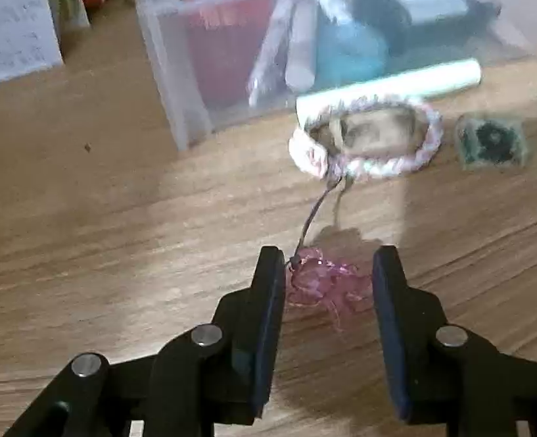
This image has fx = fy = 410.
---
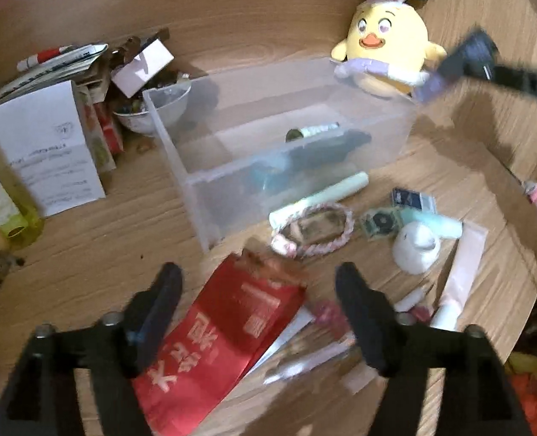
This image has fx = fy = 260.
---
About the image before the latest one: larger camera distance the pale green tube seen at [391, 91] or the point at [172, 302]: The pale green tube seen at [391, 91].
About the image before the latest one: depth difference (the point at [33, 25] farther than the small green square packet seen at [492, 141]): 0.047m.
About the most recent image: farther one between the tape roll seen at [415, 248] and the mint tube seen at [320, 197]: The mint tube.
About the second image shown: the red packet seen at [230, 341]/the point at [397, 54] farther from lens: The point at [397, 54].
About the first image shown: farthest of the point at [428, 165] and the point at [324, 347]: The point at [428, 165].
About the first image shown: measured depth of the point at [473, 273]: 0.149m.
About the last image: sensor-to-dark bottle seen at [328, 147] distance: 0.195m.
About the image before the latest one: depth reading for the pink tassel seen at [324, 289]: 0.144m.
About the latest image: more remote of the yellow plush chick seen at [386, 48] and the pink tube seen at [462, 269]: The yellow plush chick.
